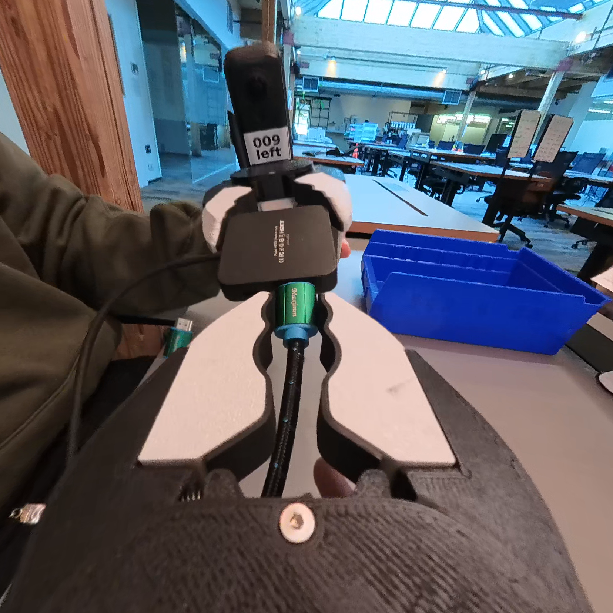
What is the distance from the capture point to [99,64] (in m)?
0.693

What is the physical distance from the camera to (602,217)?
169.4 centimetres

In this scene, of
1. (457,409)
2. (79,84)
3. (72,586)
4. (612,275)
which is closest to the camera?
(72,586)

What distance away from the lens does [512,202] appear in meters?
3.176

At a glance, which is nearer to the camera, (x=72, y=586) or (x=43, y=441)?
(x=72, y=586)

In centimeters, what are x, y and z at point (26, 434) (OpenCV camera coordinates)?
(-21.8, 10.0, 22.2)

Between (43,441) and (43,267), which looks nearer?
(43,441)

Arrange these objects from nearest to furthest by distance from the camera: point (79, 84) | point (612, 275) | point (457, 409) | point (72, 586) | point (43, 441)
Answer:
point (72, 586), point (457, 409), point (43, 441), point (612, 275), point (79, 84)

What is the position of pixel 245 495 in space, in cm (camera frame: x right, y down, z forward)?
(-4.9, 15.2, 23.3)

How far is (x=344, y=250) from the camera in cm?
23.5

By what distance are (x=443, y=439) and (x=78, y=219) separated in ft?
1.331

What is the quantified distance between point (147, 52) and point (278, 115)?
608.8 cm

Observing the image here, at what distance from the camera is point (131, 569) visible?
4.3 cm

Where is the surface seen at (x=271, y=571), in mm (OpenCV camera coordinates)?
(-5, 40, 43)

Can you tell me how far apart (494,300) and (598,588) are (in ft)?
0.940

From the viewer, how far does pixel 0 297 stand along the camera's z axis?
0.247 meters

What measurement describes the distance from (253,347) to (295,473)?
20.6 cm

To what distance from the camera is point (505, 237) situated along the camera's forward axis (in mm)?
3967

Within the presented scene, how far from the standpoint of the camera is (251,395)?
3.03 inches

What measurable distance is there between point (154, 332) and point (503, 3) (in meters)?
7.485

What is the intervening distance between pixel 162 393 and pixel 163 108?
244.46 inches

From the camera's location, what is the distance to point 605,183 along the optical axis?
410.6 centimetres

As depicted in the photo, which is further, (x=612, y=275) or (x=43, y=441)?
(x=612, y=275)
